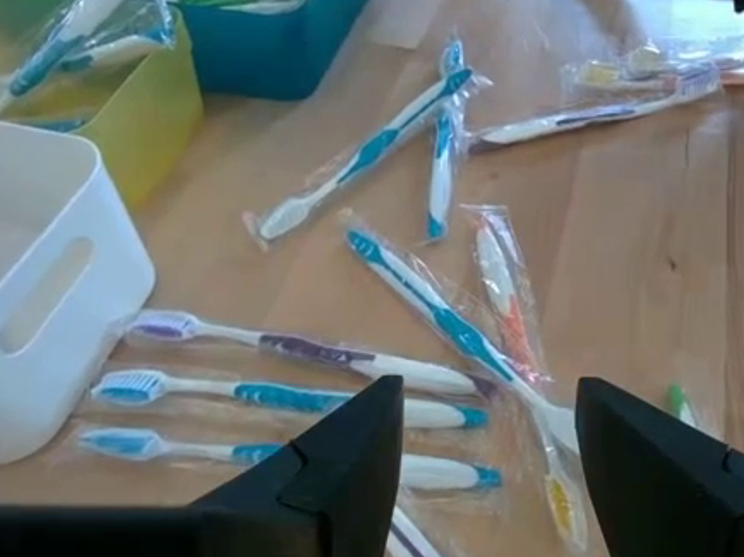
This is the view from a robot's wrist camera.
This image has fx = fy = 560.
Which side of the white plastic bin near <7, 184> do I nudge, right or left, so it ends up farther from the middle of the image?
right

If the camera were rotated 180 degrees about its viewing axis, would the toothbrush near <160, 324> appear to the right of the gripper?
yes

